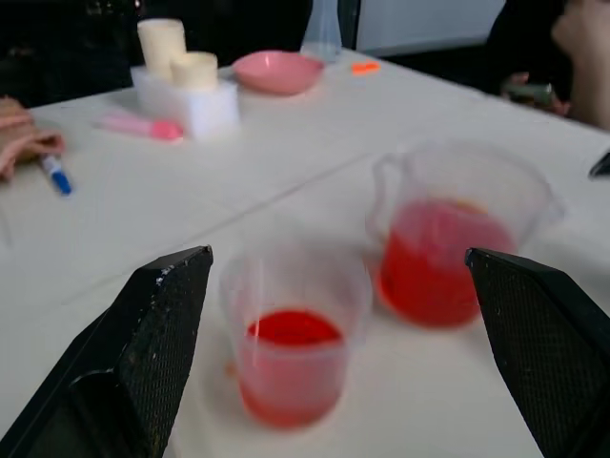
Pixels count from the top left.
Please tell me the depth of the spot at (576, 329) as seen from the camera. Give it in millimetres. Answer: 62 millimetres
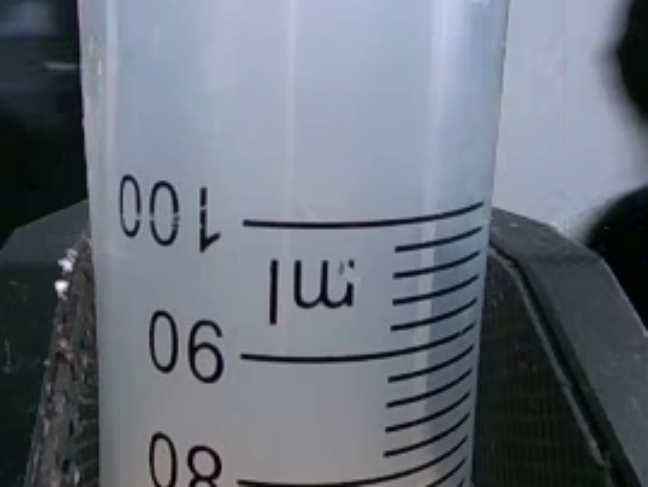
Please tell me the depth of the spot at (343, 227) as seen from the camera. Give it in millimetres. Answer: 72 millimetres
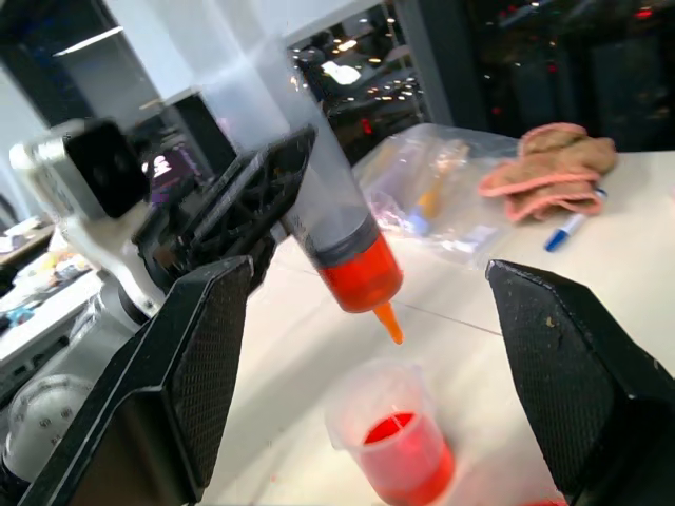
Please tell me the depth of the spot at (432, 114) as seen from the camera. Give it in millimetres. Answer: 1115 millimetres
